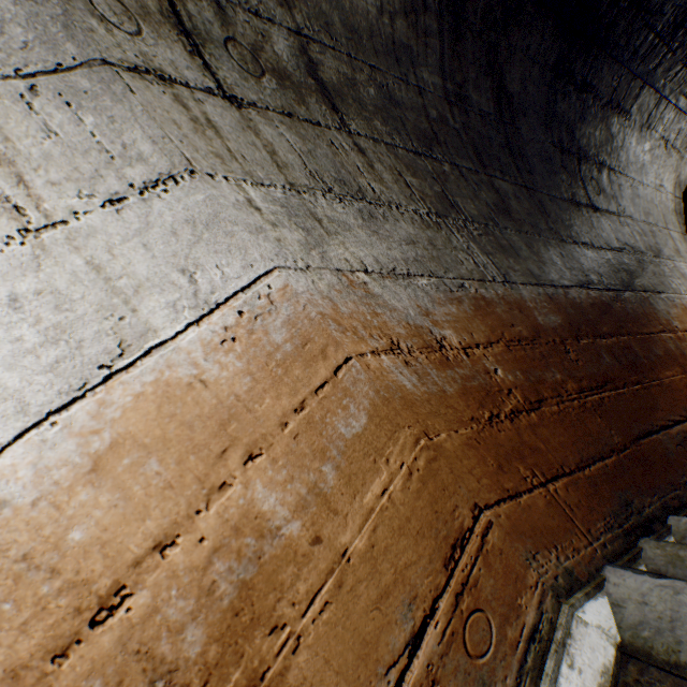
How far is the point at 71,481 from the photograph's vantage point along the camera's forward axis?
644 mm

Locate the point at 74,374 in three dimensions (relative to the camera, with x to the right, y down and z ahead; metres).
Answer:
(-0.54, 0.06, 0.69)

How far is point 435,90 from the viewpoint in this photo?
4.72 feet

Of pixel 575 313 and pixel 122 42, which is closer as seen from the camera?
pixel 122 42

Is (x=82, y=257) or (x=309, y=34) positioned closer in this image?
(x=82, y=257)

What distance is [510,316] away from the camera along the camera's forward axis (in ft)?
4.72

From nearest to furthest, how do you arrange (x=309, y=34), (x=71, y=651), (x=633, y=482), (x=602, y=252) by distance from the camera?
(x=71, y=651), (x=309, y=34), (x=633, y=482), (x=602, y=252)

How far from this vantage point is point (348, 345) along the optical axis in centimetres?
102

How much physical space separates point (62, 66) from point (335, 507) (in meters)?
1.26

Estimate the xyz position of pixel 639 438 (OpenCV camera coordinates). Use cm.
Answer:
(144, 46, 167)

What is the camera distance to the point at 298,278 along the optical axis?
1.00 m

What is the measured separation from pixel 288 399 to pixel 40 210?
683 mm

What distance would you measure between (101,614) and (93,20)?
4.41 feet

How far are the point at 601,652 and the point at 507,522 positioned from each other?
0.46 metres

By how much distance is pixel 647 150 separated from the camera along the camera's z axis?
2332 mm

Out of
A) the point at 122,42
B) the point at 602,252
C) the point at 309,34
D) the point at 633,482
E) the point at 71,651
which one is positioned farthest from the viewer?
the point at 602,252

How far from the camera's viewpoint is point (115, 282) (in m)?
0.77

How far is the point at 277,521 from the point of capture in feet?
2.61

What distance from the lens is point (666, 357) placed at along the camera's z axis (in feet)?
6.80

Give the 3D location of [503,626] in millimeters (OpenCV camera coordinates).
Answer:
(472, 832, 1011)

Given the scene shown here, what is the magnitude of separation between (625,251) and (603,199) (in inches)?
14.4

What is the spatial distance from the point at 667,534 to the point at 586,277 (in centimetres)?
126

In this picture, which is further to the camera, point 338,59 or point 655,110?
point 655,110
